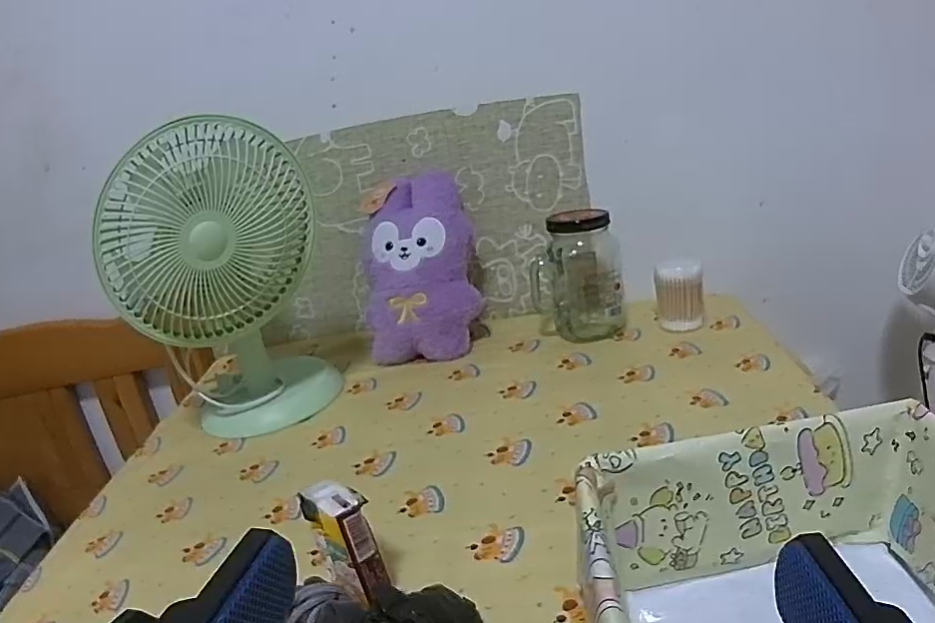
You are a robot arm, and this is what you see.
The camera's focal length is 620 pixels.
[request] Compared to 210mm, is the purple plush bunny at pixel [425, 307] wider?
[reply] no
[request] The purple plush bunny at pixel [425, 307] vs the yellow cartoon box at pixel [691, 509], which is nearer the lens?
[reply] the yellow cartoon box
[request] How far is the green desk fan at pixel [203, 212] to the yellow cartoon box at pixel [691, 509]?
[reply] 453mm
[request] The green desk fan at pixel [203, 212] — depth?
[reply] 467mm
